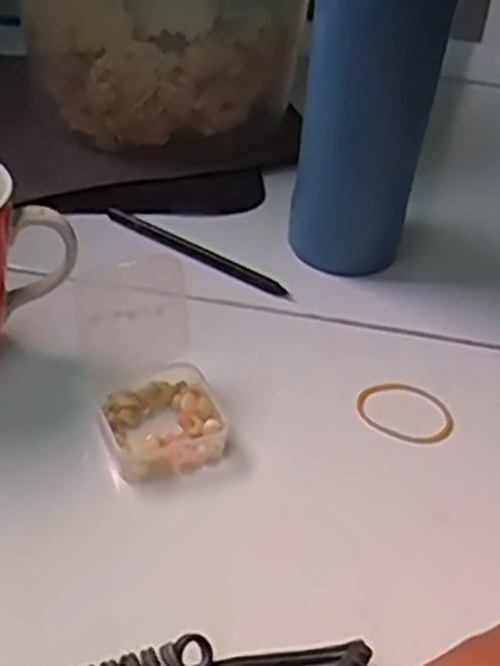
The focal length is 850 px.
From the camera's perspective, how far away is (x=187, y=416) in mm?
411

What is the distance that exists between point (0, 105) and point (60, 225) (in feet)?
0.974

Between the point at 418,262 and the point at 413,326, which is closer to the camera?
the point at 413,326

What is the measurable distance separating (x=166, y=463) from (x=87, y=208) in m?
0.237

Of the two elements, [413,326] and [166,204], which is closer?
[413,326]

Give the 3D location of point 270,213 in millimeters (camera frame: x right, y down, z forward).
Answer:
(14, -83, 591)

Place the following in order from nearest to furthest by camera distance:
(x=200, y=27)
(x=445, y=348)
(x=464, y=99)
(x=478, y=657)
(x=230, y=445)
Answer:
(x=478, y=657) < (x=230, y=445) < (x=445, y=348) < (x=200, y=27) < (x=464, y=99)

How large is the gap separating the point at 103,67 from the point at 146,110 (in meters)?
0.041

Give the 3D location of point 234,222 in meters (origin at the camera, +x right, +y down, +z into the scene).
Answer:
(-0.011, -0.076, 0.584)

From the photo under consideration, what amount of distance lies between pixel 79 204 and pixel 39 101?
0.141 metres

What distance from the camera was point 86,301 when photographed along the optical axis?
20.10 inches

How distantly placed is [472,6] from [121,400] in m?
2.101

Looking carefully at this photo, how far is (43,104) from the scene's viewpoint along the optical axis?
0.660 meters

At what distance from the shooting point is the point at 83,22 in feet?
1.928

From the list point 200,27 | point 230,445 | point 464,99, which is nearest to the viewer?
point 230,445

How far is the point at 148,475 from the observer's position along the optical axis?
391mm

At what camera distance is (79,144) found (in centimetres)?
63.0

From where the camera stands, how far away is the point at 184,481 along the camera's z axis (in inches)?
15.64

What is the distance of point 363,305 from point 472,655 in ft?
0.923

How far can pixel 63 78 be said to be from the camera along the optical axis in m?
0.609

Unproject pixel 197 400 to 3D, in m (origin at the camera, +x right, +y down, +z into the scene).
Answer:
(-0.026, 0.033, 0.415)

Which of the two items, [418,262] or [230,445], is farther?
[418,262]

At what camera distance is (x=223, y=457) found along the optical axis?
16.05 inches
